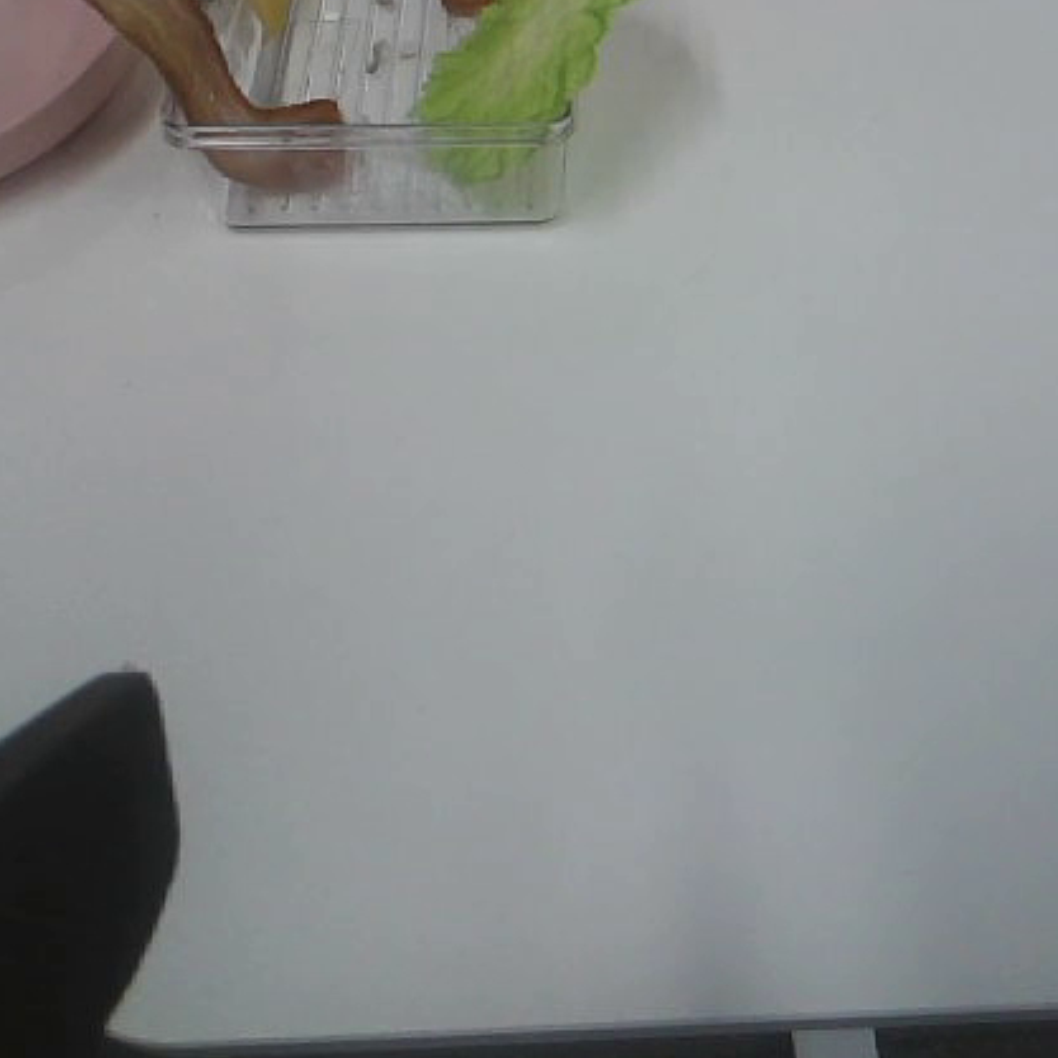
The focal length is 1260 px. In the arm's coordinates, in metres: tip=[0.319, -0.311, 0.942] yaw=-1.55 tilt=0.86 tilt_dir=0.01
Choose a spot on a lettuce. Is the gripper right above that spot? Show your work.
Lettuce: at (544, 13)
Spot straight below the gripper: (597, 963)
Offset right in the picture ~ -0.022 m
Offset up in the picture ~ 0.300 m
Picture right, in the arm's axes = (cos(yaw), sin(yaw)) = (cos(-1.55), sin(-1.55)) = (0.021, -1.000)
Picture up, in the arm's axes = (-sin(yaw), cos(yaw)) = (1.000, 0.021)
Move = offset right * picture right + offset up * picture up = -0.022 * (0.021, -1.000) + 0.300 * (1.000, 0.021) = (0.300, 0.028) m
Target = tip + move = (0.319, -0.311) + (0.300, 0.028) = (0.619, -0.283) m
Distance to move = sqrt(0.300**2 + 0.028**2) = 0.301 m
Lined up (within 0.02 m)? 0.301 >= 0.02, so no
